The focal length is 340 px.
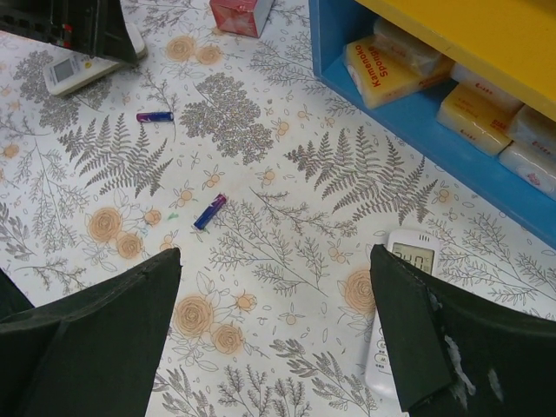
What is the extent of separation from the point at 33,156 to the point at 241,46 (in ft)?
0.952

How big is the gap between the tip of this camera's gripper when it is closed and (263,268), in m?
0.197

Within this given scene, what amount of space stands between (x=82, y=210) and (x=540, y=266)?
473mm

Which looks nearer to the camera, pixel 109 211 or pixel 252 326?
pixel 252 326

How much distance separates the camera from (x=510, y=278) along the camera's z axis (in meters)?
0.309

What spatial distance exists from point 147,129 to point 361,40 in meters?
0.261

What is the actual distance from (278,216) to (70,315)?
283mm

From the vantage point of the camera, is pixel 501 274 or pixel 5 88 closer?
pixel 501 274

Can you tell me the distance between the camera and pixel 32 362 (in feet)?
0.197

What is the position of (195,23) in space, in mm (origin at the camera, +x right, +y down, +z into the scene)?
(-108, -245, 438)

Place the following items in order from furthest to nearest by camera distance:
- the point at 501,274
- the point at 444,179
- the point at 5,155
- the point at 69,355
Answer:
1. the point at 5,155
2. the point at 444,179
3. the point at 501,274
4. the point at 69,355

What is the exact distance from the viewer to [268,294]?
13.19 inches

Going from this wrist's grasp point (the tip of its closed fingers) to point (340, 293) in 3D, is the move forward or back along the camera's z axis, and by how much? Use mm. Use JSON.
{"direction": "forward", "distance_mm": 177}

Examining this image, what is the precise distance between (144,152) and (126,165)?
2.6cm

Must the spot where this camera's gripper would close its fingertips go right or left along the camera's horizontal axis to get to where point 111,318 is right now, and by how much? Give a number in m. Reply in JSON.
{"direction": "left", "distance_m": 0.042}

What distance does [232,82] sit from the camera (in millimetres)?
405

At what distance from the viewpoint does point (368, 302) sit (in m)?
0.320

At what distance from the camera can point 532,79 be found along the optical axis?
20.6 cm

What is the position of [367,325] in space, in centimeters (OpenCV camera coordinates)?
(8.2, 10.5, 31.5)

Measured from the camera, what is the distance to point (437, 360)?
0.285 feet

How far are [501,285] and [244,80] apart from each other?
0.344 metres

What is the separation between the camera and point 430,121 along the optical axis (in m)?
0.346

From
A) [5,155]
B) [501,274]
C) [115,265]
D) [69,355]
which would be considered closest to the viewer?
[69,355]

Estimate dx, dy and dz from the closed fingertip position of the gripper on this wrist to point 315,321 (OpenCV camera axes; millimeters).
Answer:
(37, 84, 173)

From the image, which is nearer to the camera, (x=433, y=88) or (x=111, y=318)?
(x=111, y=318)

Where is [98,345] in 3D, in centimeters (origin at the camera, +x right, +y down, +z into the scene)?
(-4.3, 3.2, 8.2)

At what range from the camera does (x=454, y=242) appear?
1.062ft
